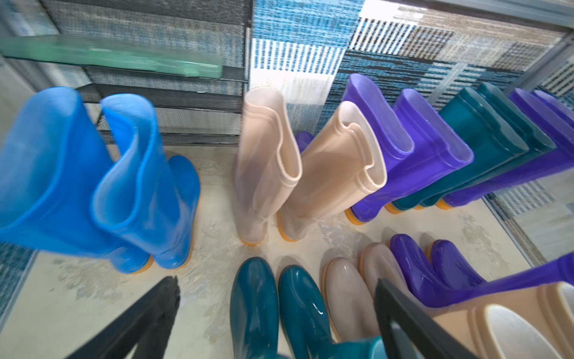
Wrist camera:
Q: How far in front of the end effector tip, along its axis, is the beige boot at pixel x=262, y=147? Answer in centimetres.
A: About 21.9 centimetres.
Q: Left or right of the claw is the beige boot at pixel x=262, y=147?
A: Left, as far as I can tell.
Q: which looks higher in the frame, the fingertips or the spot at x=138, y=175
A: In the frame, the spot at x=138, y=175 appears higher than the fingertips.
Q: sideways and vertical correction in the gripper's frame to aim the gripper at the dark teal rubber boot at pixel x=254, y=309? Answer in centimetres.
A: It's 3.6 centimetres left and 23.0 centimetres down.
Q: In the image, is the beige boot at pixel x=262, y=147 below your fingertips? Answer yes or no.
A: No.
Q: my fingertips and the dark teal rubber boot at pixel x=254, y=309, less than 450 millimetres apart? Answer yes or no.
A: yes
